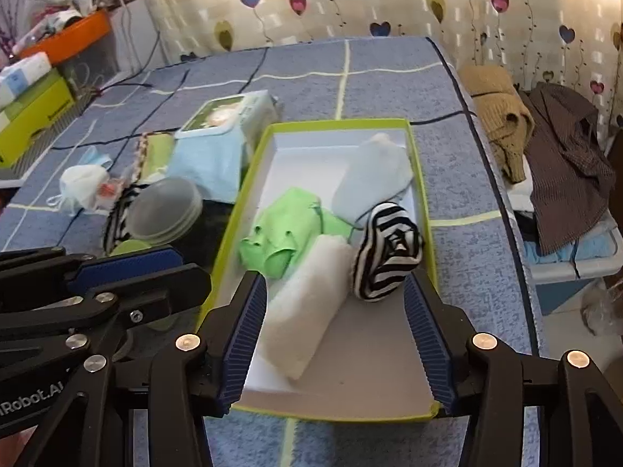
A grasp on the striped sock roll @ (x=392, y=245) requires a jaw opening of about 4 cm.
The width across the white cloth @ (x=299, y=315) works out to 4 cm.
